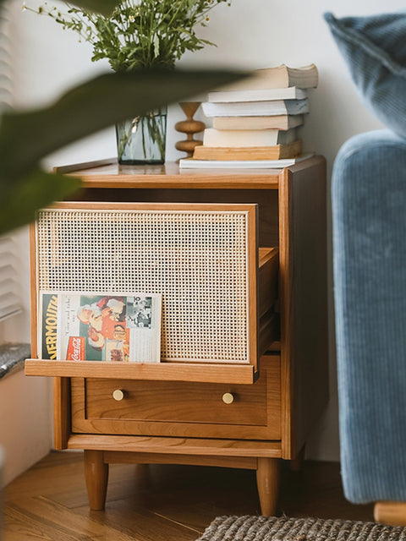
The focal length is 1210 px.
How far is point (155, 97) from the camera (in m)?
0.985
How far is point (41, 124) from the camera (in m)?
0.982
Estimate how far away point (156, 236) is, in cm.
190.9
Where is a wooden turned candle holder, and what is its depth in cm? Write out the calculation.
Position in the image: (189, 128)
Edge pixels: (188, 157), (190, 101)
Size in the image = sqrt((190 - 188)^2 + (157 - 101)^2) = 56 px
Physical size: about 10.7 cm
Depth = focal length * physical size / size in the image = 1210 * 10.7 / 56 = 231.2 cm
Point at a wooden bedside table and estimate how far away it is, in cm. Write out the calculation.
Position in the image: (216, 390)
Edge pixels: (99, 509), (309, 159)
Size in the image = sqrt((309 - 99)^2 + (509 - 159)^2) = 408 px
Physical size: about 69.2 cm
Depth = focal length * physical size / size in the image = 1210 * 69.2 / 408 = 205.2 cm
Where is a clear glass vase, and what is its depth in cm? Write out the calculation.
Position in the image: (142, 139)
Edge pixels: (121, 163), (166, 107)
Size in the image = sqrt((166 - 121)^2 + (163 - 107)^2) = 72 px
Physical size: about 13.1 cm
Depth = focal length * physical size / size in the image = 1210 * 13.1 / 72 = 220.2 cm
